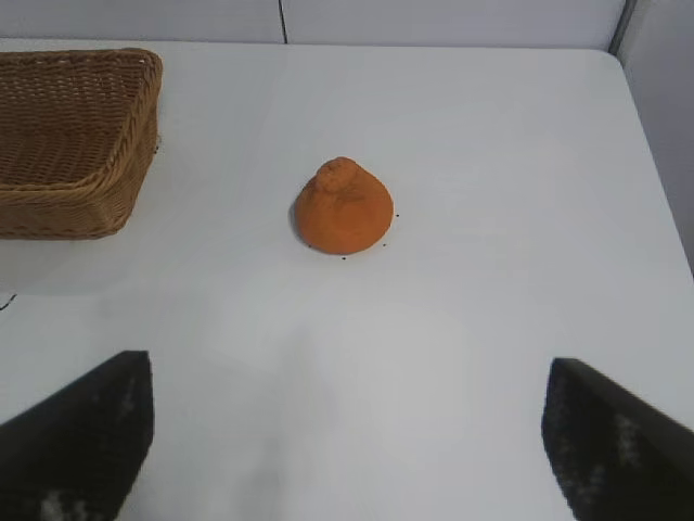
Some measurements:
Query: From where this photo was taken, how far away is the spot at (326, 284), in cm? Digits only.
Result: 44.7
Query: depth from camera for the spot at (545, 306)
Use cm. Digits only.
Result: 43.1
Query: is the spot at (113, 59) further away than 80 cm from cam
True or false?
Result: false
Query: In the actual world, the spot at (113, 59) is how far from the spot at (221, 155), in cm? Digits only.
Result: 12.9
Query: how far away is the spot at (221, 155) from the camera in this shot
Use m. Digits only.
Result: 0.548
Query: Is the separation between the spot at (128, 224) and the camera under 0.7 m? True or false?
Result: true
